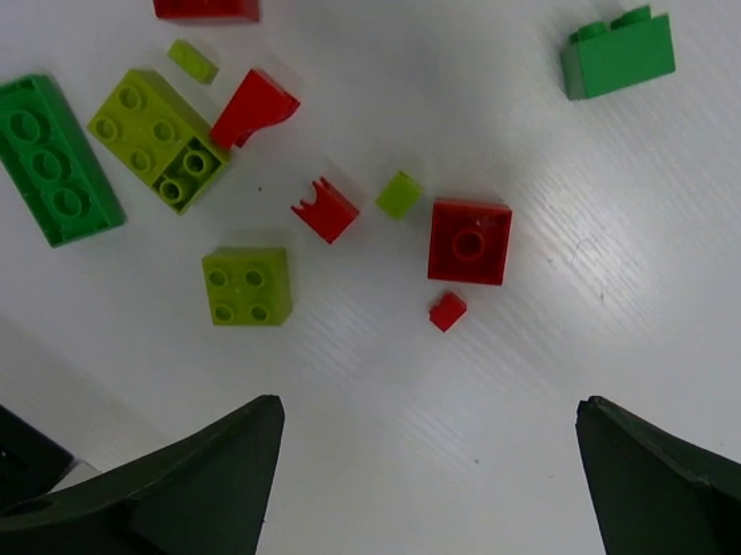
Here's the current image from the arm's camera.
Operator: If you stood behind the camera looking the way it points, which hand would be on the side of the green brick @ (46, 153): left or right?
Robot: left
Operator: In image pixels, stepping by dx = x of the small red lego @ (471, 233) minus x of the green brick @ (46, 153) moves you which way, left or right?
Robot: right
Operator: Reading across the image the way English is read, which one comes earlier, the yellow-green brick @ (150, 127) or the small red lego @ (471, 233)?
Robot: the yellow-green brick
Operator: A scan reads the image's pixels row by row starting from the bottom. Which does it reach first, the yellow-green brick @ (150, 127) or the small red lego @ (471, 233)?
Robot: the small red lego
